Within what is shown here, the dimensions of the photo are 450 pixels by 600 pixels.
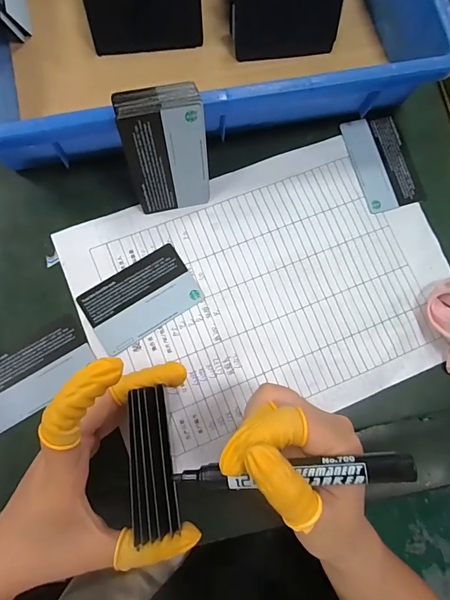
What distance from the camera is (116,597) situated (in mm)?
341

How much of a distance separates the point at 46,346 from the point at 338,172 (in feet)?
0.900

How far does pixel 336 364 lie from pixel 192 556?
0.791 feet

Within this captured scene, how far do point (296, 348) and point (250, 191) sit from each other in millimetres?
134

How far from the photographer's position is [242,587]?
1.089ft

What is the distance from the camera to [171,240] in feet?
0.965

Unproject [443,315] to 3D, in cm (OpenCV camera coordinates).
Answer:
(17.0, 1.2, 28.4)

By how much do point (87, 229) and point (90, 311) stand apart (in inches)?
2.56

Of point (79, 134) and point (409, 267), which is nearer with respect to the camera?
point (79, 134)

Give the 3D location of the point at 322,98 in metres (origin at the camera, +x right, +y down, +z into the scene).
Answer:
(0.071, -0.147, 0.267)

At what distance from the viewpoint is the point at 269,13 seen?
0.961 feet

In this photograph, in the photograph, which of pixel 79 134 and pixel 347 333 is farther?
pixel 347 333

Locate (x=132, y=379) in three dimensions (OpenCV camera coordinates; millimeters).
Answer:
(-59, 51, 235)

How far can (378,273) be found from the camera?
304 mm

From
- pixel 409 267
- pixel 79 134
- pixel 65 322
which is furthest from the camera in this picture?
pixel 409 267

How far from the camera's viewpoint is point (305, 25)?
0.306 meters

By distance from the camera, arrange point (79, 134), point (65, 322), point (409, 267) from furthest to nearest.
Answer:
point (409, 267)
point (65, 322)
point (79, 134)

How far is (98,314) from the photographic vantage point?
27.9cm

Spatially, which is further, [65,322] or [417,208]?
[417,208]

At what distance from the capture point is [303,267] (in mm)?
299

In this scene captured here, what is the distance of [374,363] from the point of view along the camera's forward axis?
292 mm

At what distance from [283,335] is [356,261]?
0.286ft

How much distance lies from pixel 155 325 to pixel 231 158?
0.151m
